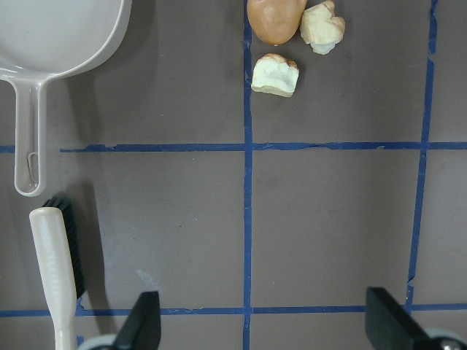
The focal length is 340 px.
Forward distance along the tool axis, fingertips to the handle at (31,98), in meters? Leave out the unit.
0.230
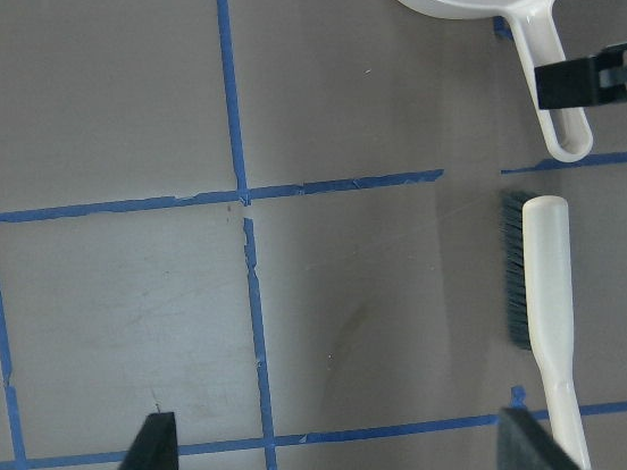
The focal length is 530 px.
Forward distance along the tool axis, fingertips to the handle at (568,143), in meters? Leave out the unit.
0.283
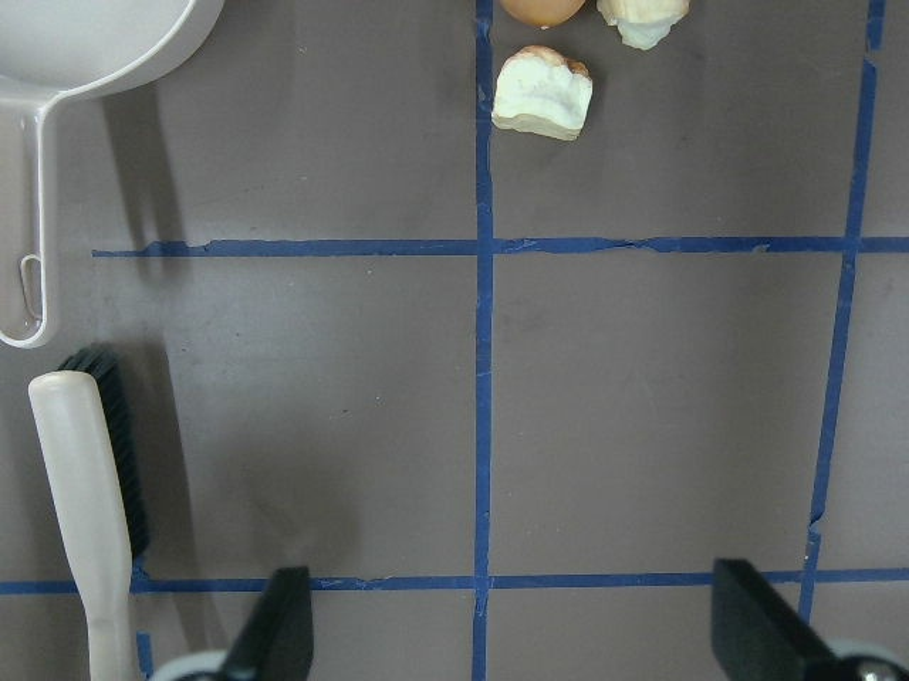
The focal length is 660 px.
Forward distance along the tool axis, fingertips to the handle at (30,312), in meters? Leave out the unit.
0.192
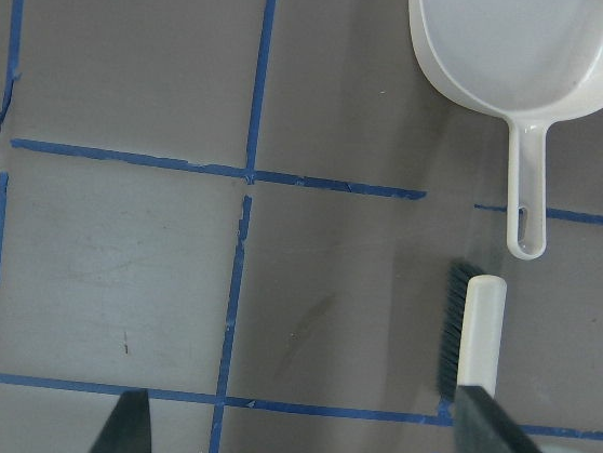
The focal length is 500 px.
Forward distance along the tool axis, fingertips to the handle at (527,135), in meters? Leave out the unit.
0.313
